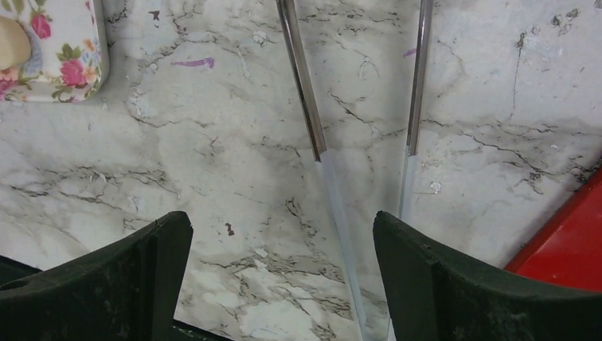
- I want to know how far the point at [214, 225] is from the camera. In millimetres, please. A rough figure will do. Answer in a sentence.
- Judging by eye, the point at [214, 225] is 231 mm from the camera.
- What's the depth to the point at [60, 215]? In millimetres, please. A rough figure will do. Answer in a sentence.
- Seen from the camera, the point at [60, 215] lies at a depth of 247 mm.
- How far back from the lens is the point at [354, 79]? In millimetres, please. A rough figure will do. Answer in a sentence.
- The estimated depth of the point at [354, 79] from the camera is 190 mm.
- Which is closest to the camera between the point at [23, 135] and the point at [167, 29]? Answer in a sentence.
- Of the point at [23, 135] and the point at [167, 29], the camera is closer to the point at [167, 29].
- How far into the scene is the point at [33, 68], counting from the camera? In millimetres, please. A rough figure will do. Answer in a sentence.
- The camera's distance to the point at [33, 68] comes out to 211 mm.
